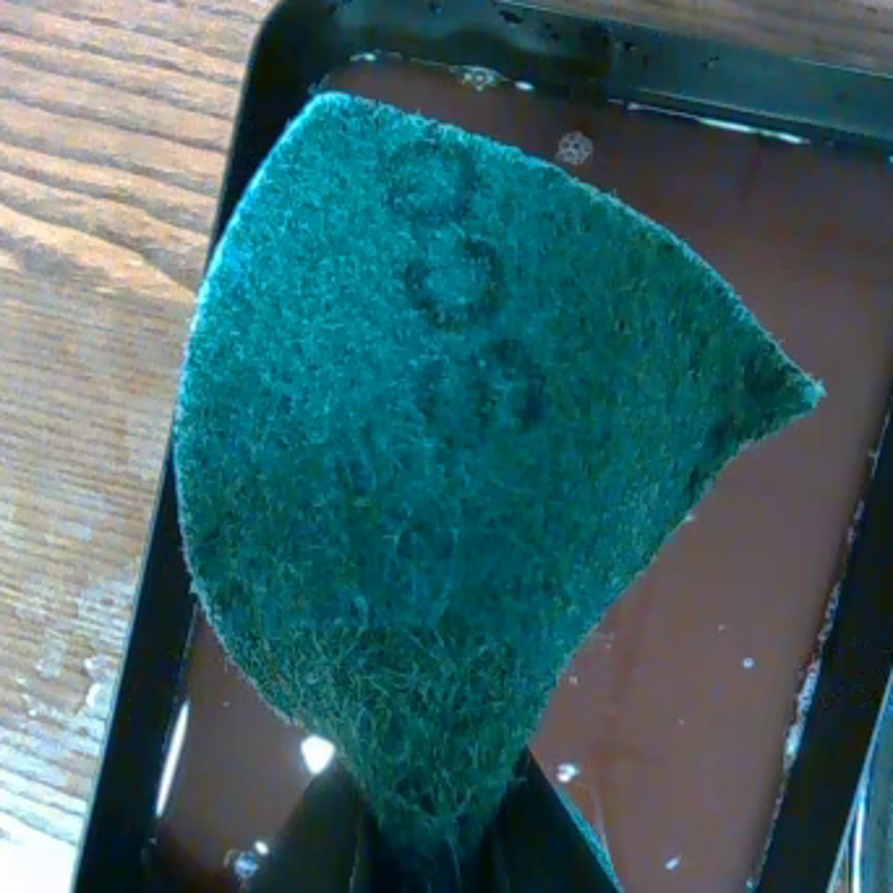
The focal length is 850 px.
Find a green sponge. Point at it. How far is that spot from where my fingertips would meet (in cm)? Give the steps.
Where the fingertips would meet: at (422, 771), depth ≈ 9.5 cm
Green sponge: at (489, 377), depth ≈ 7.5 cm
Ahead = object depth - fingertip depth = 7.5 - 9.5 = -2.0 cm
Right of the fingertips ≈ 0.6 cm
Down from the fingertips ≈ -4.2 cm
Total distance = sqrt(ahead^2 + right^2 + down^2) = sqrt((-2.0)^2 + 0.6^2 + (-4.2)^2) = 4.7 cm
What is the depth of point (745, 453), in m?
0.232
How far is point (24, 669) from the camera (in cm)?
26.8
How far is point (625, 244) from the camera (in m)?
0.079
